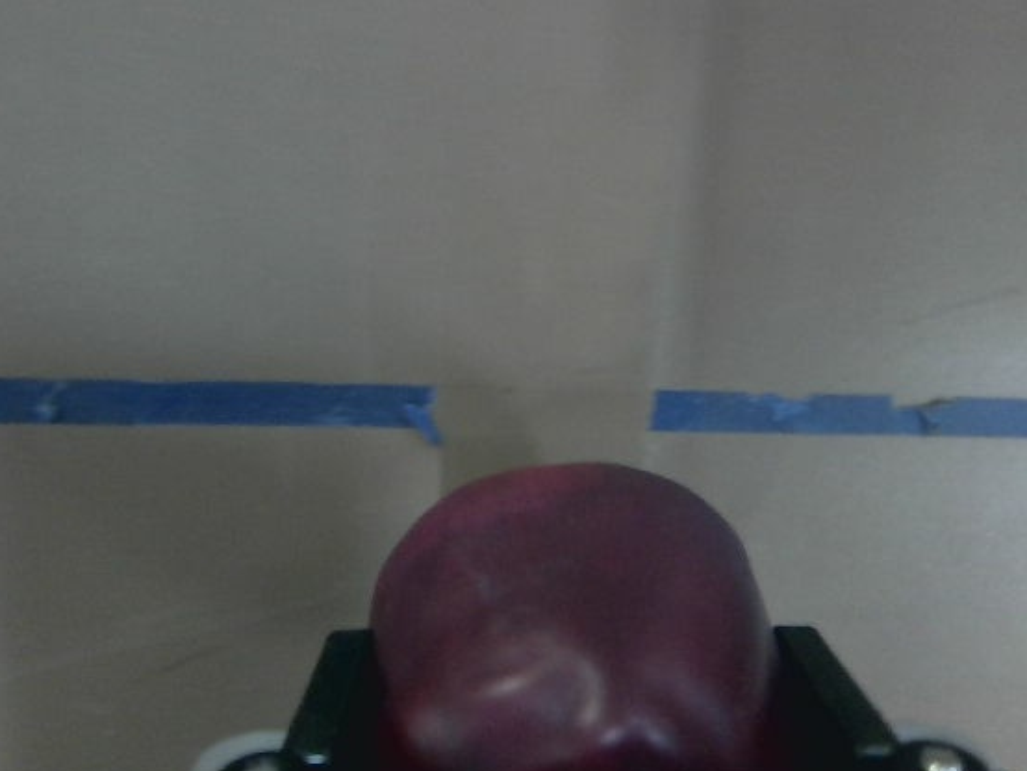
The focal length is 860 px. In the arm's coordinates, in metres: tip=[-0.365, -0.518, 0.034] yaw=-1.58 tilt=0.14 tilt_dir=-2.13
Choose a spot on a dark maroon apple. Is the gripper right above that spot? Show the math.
Dark maroon apple: at (568, 621)
Spot straight below the gripper: (568, 663)
Error right in the image: about -0.003 m
Error up in the image: about 0.016 m
Image right, in the arm's axes = (cos(yaw), sin(yaw)) = (cos(-1.58), sin(-1.58)) = (-0.009, -1.000)
Image up, in the arm's axes = (-sin(yaw), cos(yaw)) = (1.000, -0.009)
Move = error right * image right + error up * image up = -0.003 * (-0.009, -1.000) + 0.016 * (1.000, -0.009) = (0.016, 0.003) m
Goal = tip + move = (-0.365, -0.518) + (0.016, 0.003) = (-0.349, -0.515) m
Distance to move = sqrt(0.016^2 + 0.003^2) = 0.016 m
Lined up (within 0.02 m)? 0.016 < 0.02, so yes
